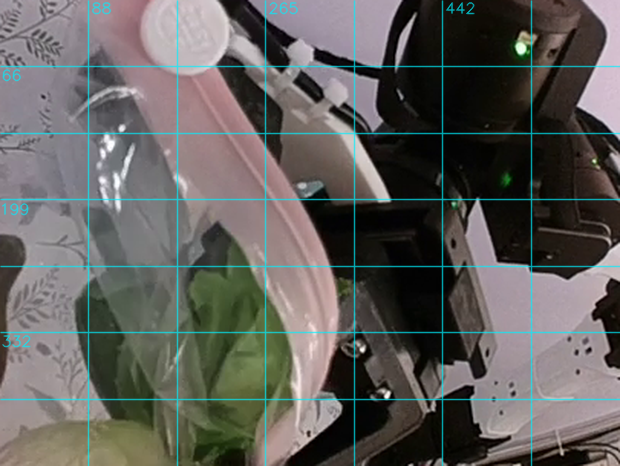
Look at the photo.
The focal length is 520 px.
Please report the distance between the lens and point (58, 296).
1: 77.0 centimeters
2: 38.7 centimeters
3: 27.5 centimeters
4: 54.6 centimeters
3

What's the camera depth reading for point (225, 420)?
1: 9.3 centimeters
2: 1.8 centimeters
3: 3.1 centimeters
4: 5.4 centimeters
1

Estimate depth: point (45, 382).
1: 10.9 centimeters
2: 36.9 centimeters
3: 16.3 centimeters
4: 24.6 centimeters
4

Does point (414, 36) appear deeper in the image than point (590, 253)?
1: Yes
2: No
2

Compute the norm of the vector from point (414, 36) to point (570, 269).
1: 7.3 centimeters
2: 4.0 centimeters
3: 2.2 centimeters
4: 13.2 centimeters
4

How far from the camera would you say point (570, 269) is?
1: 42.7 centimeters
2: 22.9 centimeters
2

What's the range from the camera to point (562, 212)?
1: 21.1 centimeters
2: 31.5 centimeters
1

